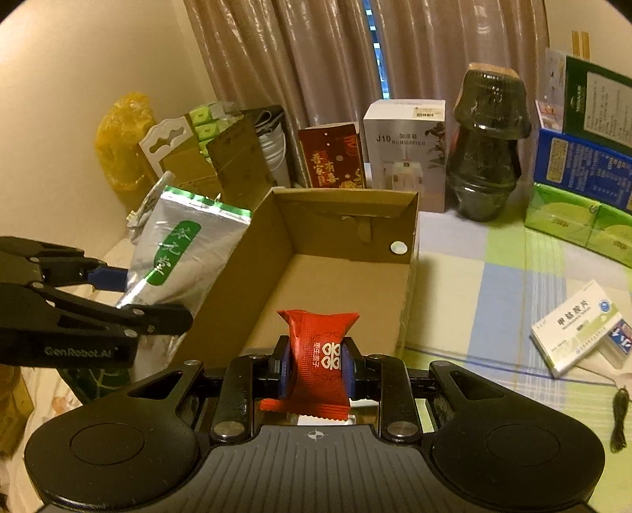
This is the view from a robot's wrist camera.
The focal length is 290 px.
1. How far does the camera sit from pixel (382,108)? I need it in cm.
Approximately 44.1 cm.
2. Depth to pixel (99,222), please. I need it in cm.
123.4 cm.
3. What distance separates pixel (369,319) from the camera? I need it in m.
I'd estimate 0.381 m.
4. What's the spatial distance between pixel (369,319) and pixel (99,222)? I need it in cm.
Best guess: 150.9 cm.
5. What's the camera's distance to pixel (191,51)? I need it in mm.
Maybe 1339 mm.
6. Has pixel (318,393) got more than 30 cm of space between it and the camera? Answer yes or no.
no
